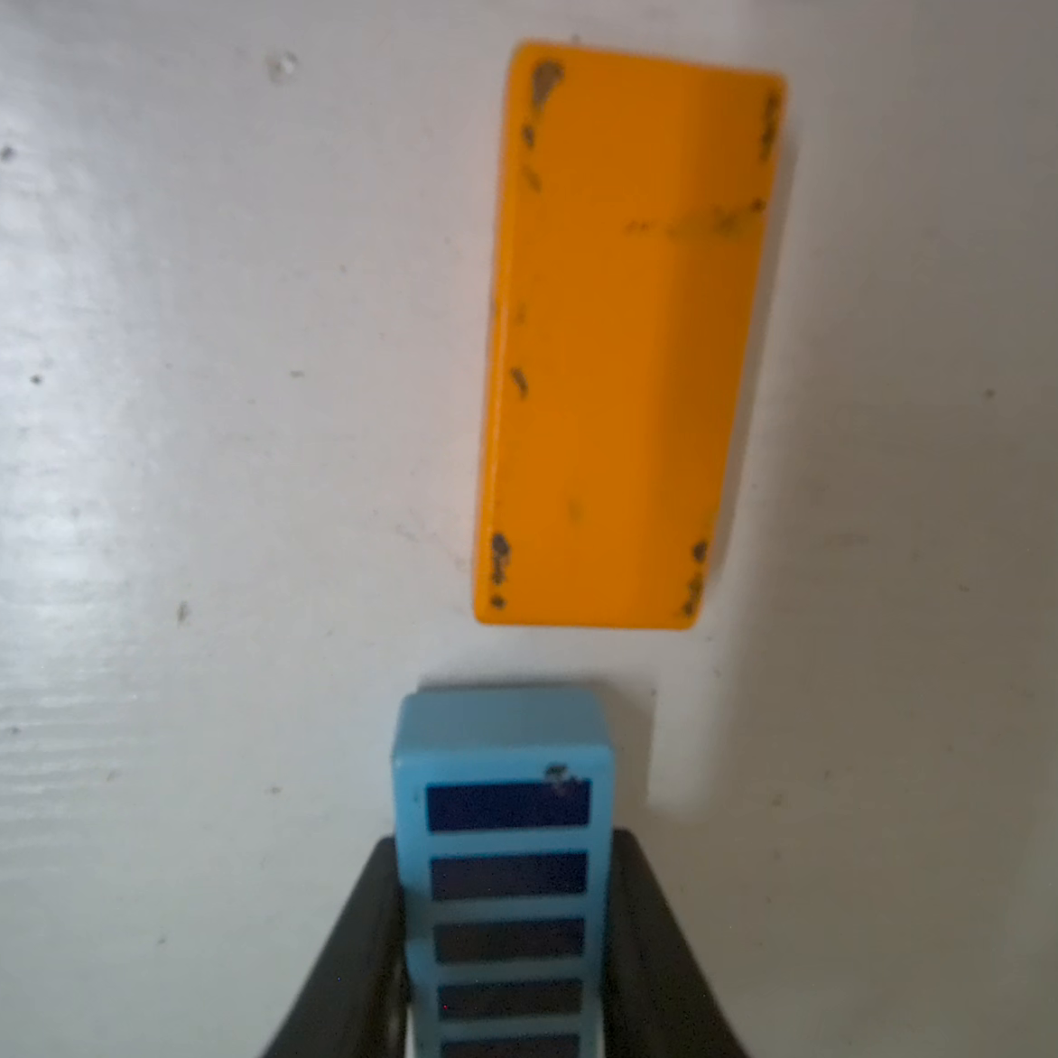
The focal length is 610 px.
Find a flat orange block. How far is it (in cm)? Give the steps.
Location: (628, 329)
Edges: (490, 330), (744, 361)
Span in pixels = sqrt((744 - 490)^2 + (361 - 330)^2) = 256 px
True span ≈ 3.0 cm
Depth = focal length * true span / span in pixels = 610 * 3.0 / 256 = 7.1 cm
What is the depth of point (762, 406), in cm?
8.7
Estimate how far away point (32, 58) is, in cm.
6.5
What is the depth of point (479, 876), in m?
0.081
